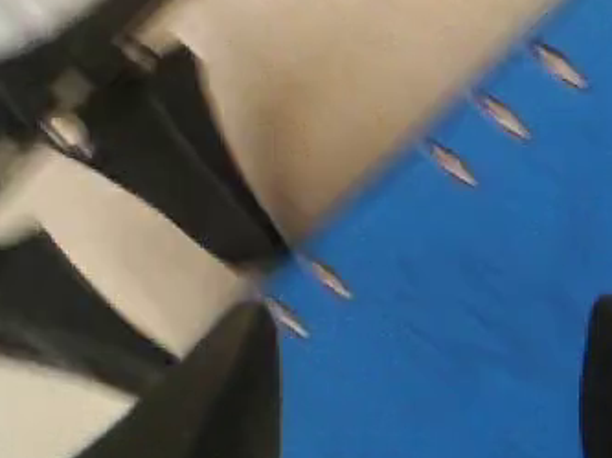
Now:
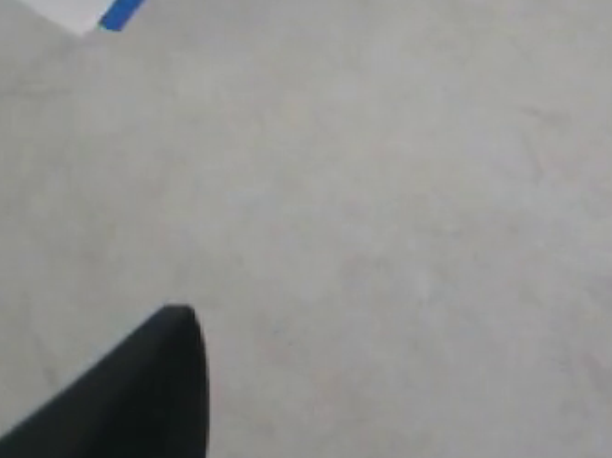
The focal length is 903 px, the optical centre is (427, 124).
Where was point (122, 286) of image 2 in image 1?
hidden
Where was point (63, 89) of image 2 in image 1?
hidden
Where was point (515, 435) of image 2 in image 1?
out of view
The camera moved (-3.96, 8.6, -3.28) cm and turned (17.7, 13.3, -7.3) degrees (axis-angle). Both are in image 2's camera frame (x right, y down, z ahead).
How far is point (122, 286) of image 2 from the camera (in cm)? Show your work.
In image 1: hidden, so can't triangulate
Depth ≈ 27.0 cm
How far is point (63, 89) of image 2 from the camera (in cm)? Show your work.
In image 1: hidden, so can't triangulate
Depth ≈ 28.9 cm
